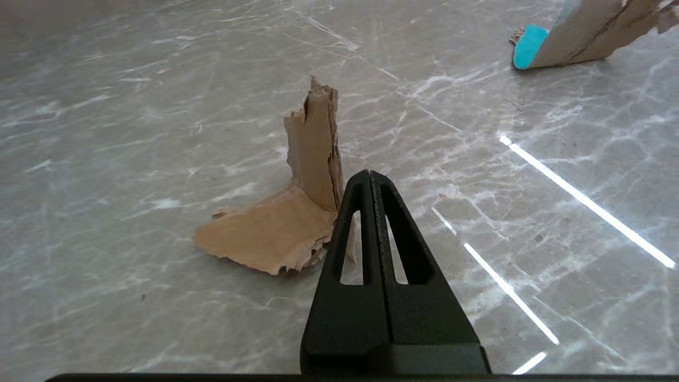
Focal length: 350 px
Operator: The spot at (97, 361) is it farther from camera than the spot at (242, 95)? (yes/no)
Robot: No
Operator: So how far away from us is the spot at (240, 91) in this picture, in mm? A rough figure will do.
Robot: 249mm
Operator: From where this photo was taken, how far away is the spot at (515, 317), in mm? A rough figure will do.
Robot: 136mm
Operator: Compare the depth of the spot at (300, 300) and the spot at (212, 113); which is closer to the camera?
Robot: The spot at (300, 300)
